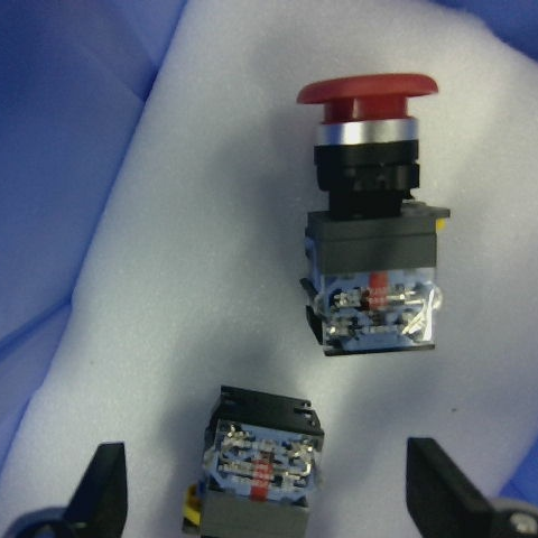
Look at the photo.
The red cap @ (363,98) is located 11 centimeters from the end effector's fingertips.
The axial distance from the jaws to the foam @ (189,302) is 3 centimeters.
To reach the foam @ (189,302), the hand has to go left.
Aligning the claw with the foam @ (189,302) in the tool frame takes 3 centimeters left and 4 centimeters up.
